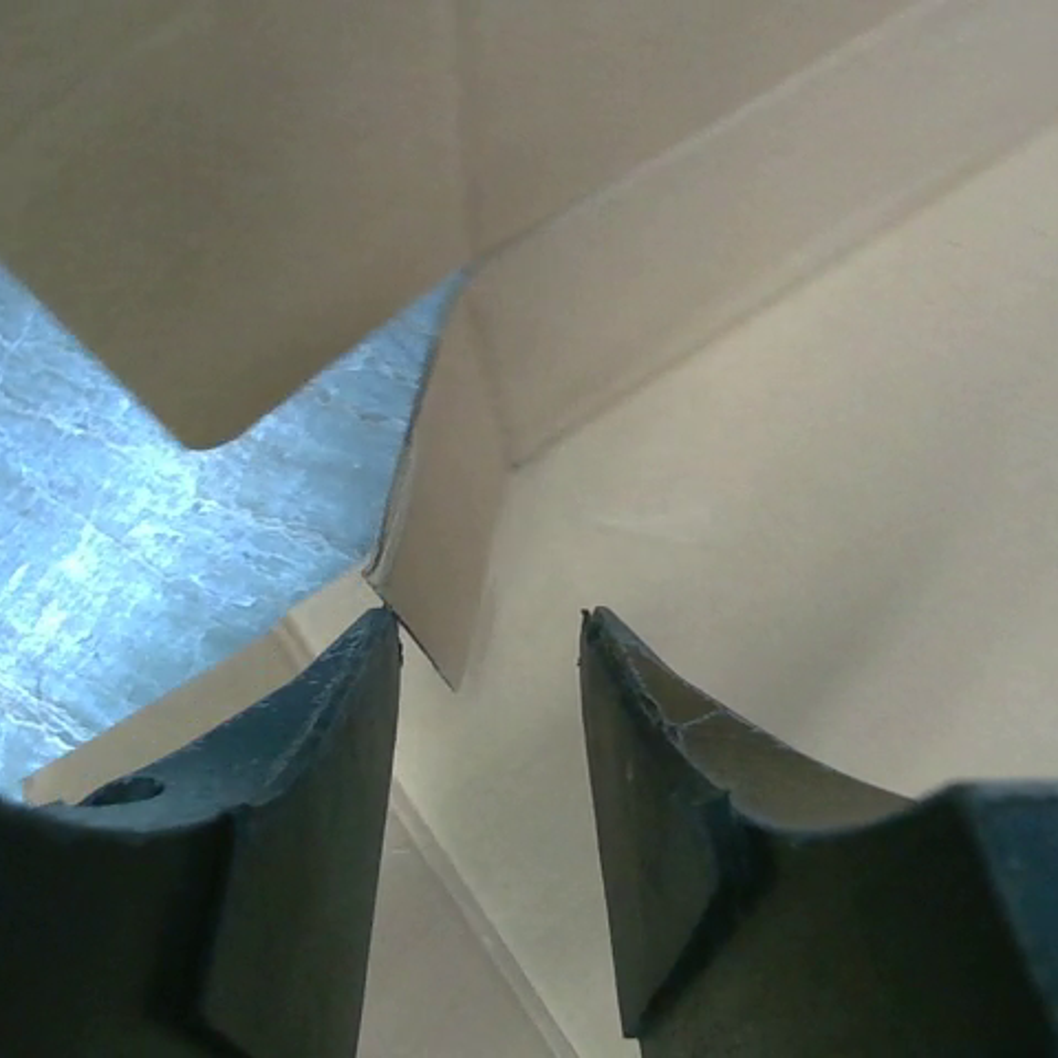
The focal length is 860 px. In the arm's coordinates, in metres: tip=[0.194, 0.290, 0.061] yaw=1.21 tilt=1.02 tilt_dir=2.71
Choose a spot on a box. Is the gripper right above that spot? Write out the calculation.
Box: pixel (818, 373)
Going straight down, the gripper lands at: (468, 631)
Gap right in the image: about 0.088 m
Gap up in the image: about 0.064 m
Image right, in the arm's axes = (cos(yaw), sin(yaw)) = (cos(1.21), sin(1.21)) = (0.353, 0.936)
Image up, in the arm's axes = (-sin(yaw), cos(yaw)) = (-0.936, 0.353)
Move = gap right * image right + gap up * image up = 0.088 * (0.353, 0.936) + 0.064 * (-0.936, 0.353) = (-0.029, 0.105) m
Target = tip + move = (0.194, 0.290) + (-0.029, 0.105) = (0.165, 0.395) m
Distance to move = sqrt((-0.029)^2 + 0.105^2) = 0.109 m
Lined up (within 0.02 m)? 0.109 >= 0.02, so no
